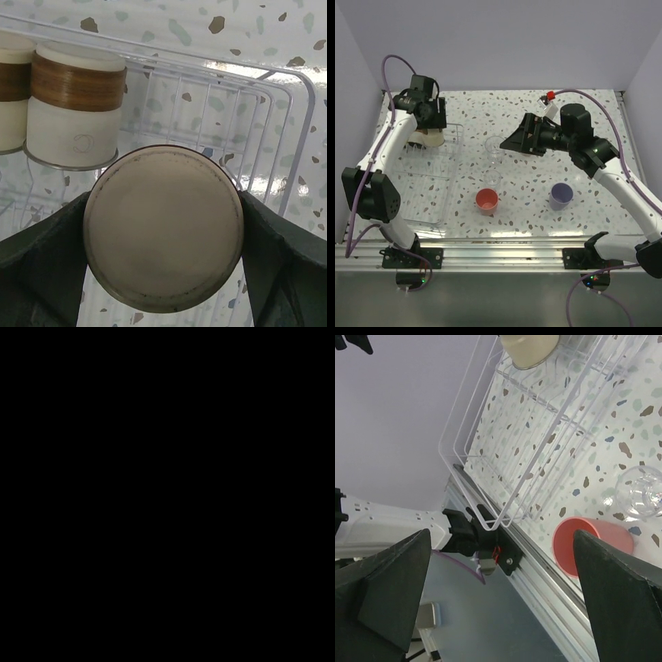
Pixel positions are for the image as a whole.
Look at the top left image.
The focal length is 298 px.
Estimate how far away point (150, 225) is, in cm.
11.3
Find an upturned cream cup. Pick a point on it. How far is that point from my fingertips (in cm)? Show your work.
Where the fingertips would meet: pixel (168, 195), depth ≈ 14.8 cm
Upturned cream cup: pixel (163, 220), depth ≈ 11.4 cm
Forward = object depth − fingertip depth = 11.4 − 14.8 = -3.4 cm
Right of the fingertips ≈ 0.0 cm
Down from the fingertips ≈ 0.4 cm
Distance = √(forward² + right² + down²) = √((-3.4)² + 0.0² + 0.4²) = 3.4 cm
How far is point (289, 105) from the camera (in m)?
0.318
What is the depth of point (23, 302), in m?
0.080
